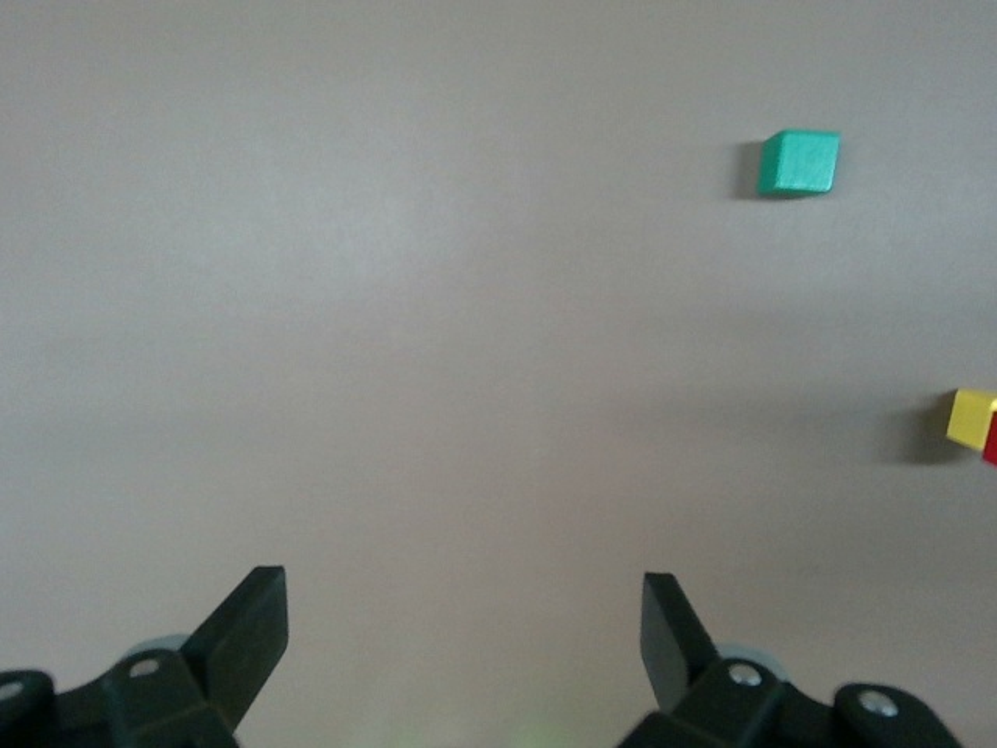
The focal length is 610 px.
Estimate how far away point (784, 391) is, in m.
0.604
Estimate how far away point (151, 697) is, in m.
0.099
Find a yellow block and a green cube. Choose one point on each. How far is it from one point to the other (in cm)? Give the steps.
Yellow block: at (974, 409), depth ≈ 57.2 cm
Green cube: at (798, 156), depth ≈ 51.9 cm
Difference in the image plane ≈ 29.5 cm
Depth difference = 57.2 - 51.9 = 5.3 cm
Distance = sqrt(difference in the image plane^2 + depth difference^2) = sqrt(29.5^2 + 5.3^2) = 30.0 cm
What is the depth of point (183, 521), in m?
0.685
